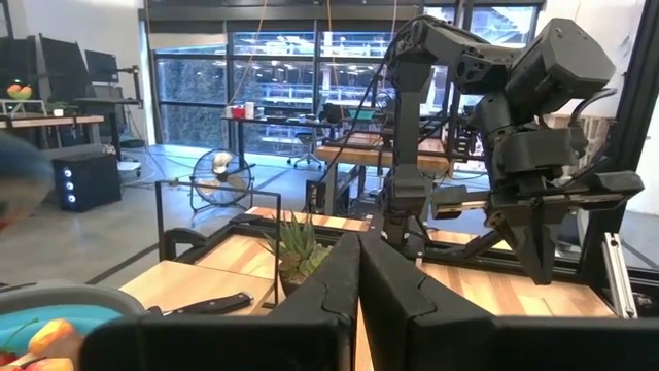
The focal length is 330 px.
pixel (252, 153) depth value: 460cm
nearer of pixel (143, 145) and pixel (636, 117): Pixel (636, 117)
pixel (228, 18) depth (from camera): 453cm
depth order pixel (409, 292) vs pixel (80, 279) - farther: Pixel (80, 279)
measured depth of pixel (434, 260): 67cm
